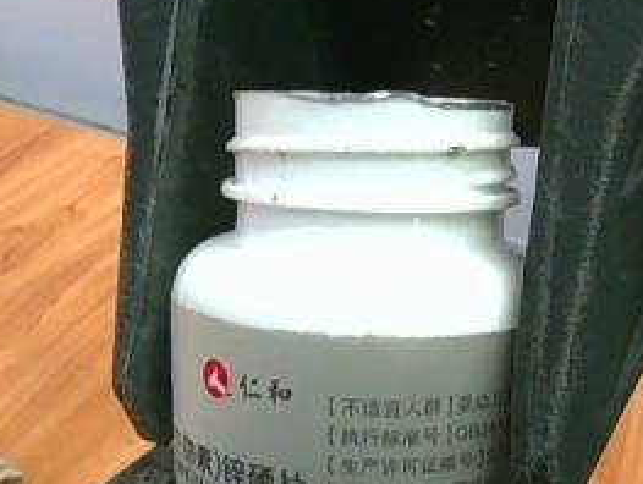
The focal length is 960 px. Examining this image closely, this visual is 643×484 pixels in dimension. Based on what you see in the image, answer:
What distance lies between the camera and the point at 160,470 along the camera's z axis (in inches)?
5.15

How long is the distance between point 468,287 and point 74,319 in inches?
17.42

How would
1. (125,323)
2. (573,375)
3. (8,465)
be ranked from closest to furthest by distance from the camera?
(573,375), (125,323), (8,465)

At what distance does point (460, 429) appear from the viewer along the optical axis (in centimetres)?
10.3

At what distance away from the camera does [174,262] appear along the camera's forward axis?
0.13 metres

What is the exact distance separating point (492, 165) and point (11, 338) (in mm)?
432

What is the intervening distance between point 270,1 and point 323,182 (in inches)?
1.97

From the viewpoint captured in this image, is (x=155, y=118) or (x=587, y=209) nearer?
(x=587, y=209)

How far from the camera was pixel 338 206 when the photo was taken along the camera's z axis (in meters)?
0.11

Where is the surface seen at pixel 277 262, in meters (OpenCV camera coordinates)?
(-0.005, 0.003, 0.107)

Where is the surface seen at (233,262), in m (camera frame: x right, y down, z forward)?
(-0.010, 0.003, 0.110)

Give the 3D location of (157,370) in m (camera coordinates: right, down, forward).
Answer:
(-0.021, 0.017, 0.126)

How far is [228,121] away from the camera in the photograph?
0.14 m

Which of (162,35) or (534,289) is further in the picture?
(162,35)

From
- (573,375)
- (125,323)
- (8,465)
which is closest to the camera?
(573,375)

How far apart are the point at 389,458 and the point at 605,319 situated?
0.095ft

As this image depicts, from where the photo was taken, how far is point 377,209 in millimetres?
105

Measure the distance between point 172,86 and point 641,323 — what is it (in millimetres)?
69

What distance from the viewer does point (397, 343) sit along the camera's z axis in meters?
0.10

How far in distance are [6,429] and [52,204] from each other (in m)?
0.22

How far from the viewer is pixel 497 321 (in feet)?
0.34

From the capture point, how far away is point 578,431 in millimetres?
102

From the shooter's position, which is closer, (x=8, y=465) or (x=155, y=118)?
(x=155, y=118)
